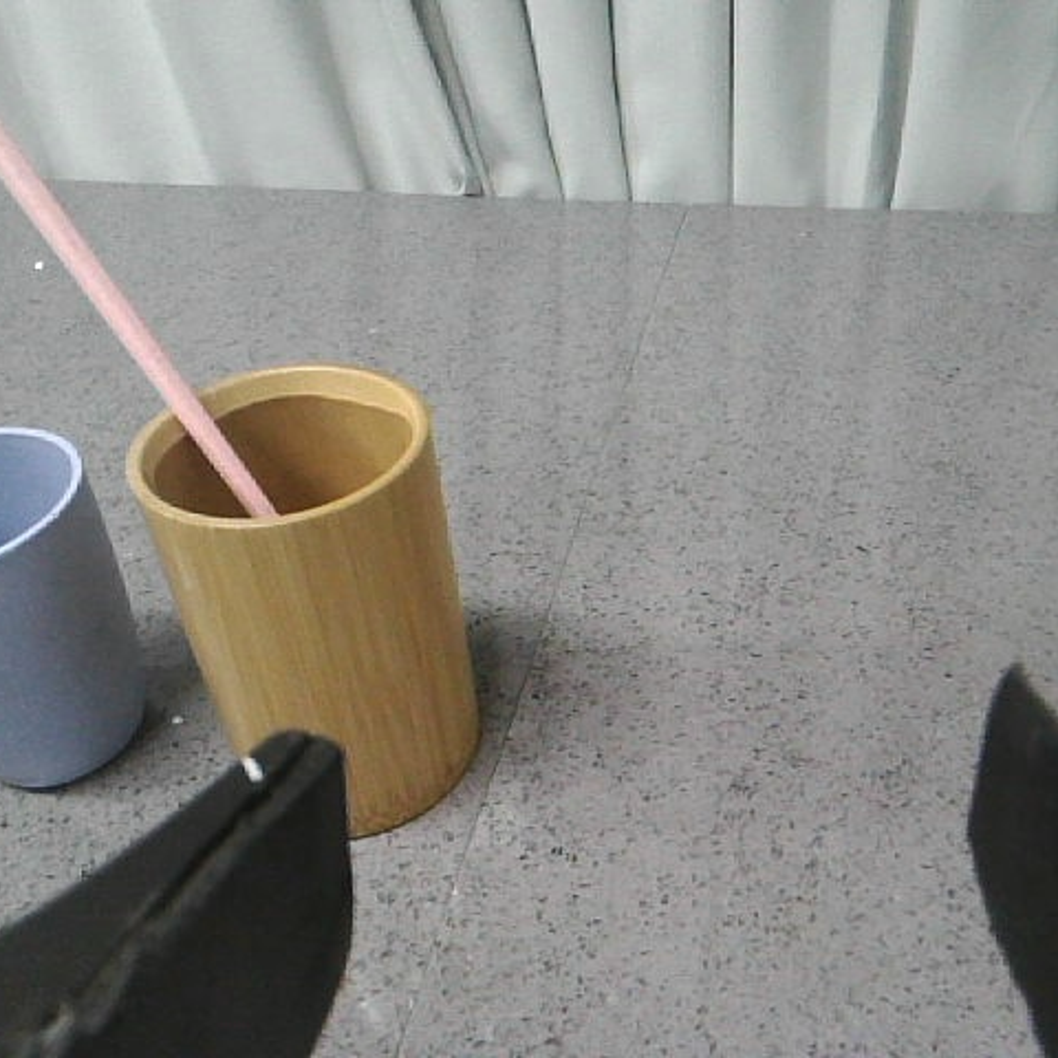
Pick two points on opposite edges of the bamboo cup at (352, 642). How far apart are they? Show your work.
Real size: about 15.2 cm
Endpoints: (250, 373), (418, 816)
Size in pixels = sqrt((418 - 250)^2 + (816 - 373)^2) = 474 px
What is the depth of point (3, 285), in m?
0.691
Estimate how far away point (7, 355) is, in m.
0.621
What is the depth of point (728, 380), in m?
0.572
